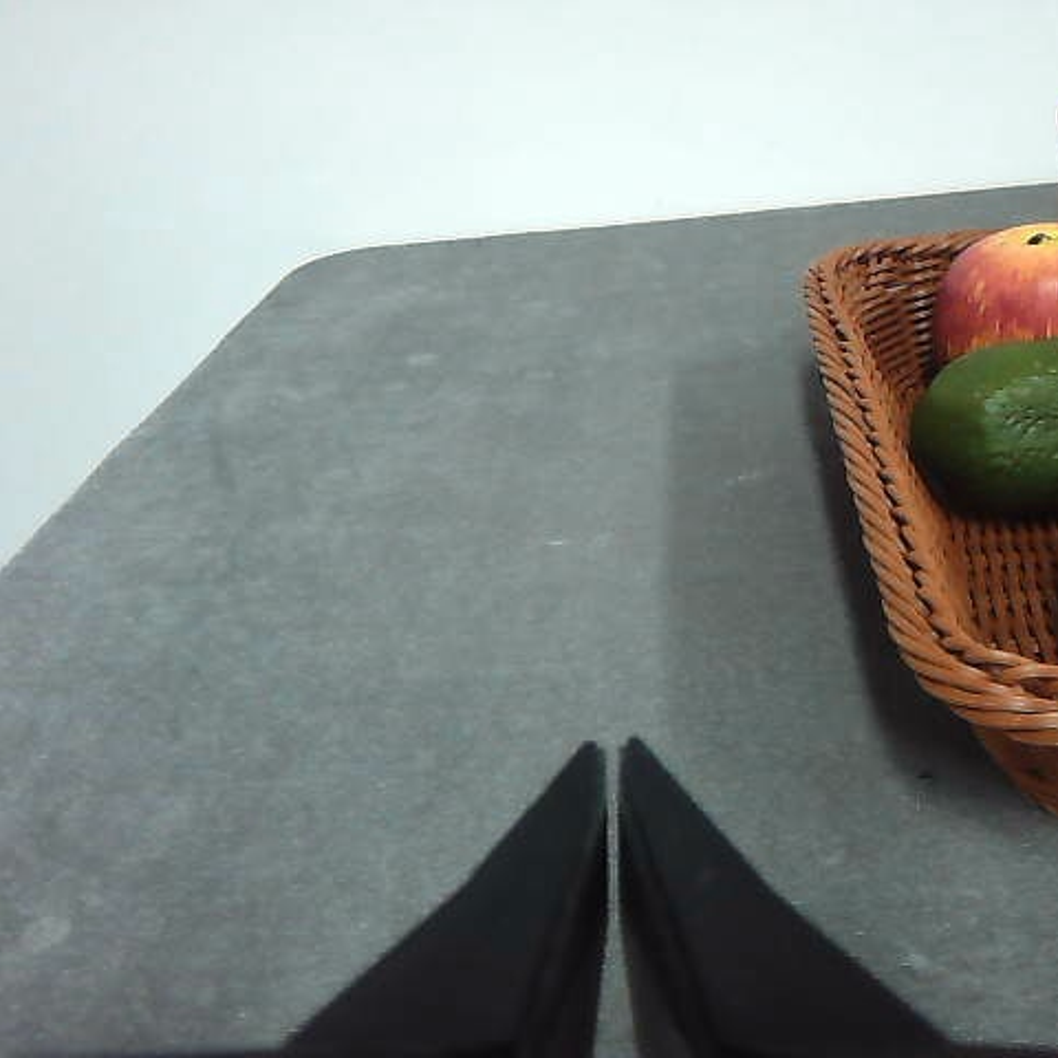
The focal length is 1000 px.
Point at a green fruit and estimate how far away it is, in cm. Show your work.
Location: (1021, 424)
Edges: (1036, 339), (1055, 512)
Size in the image = sqrt((1055 - 1036)^2 + (512 - 339)^2) = 174 px
Physical size: about 5.6 cm
Depth = focal length * physical size / size in the image = 1000 * 5.6 / 174 = 32.2 cm
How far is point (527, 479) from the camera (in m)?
0.413
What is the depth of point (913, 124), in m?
0.664
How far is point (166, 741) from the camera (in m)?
0.304
